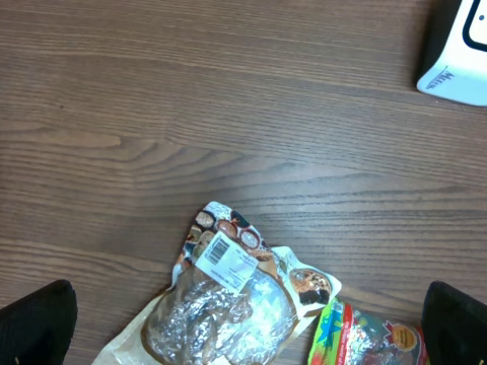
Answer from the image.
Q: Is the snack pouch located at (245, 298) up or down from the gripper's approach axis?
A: down
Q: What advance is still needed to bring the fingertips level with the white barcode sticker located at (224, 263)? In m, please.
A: 0.172m
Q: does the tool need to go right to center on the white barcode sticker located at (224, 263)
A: no
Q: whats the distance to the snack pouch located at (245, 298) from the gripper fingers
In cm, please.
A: 21.8cm
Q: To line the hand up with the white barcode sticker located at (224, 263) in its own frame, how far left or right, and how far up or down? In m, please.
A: left: 0.019m, down: 0.129m
